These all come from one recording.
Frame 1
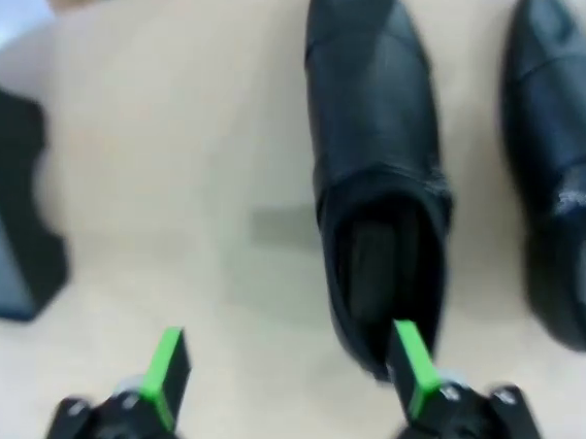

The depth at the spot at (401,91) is 8 inches.
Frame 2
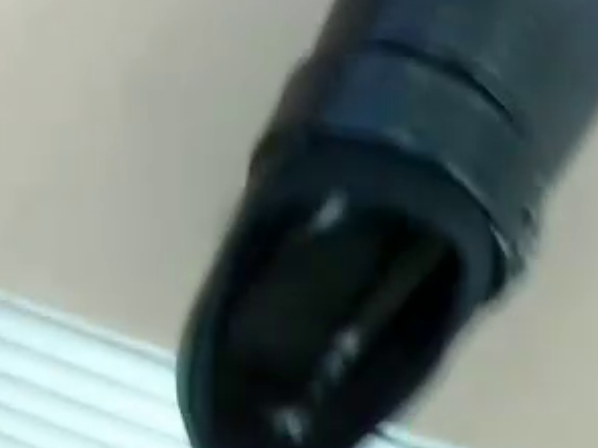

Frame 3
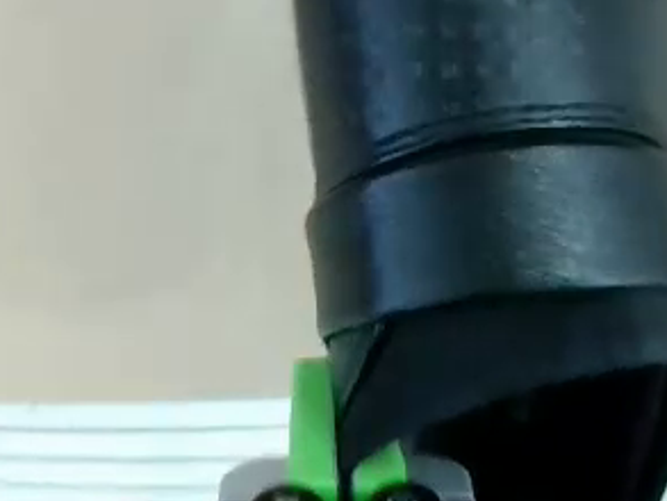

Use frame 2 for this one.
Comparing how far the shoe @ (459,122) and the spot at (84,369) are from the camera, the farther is the spot at (84,369).
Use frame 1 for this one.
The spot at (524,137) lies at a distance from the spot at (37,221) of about 15 inches.
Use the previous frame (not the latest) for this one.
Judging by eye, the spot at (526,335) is 11 inches from the camera.
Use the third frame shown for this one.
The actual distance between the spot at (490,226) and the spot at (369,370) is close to 1 inch.
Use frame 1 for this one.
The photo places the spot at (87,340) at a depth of 12 inches.
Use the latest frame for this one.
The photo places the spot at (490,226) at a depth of 4 inches.
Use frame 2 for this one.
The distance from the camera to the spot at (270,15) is 9 inches.
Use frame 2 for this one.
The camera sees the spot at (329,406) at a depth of 7 inches.
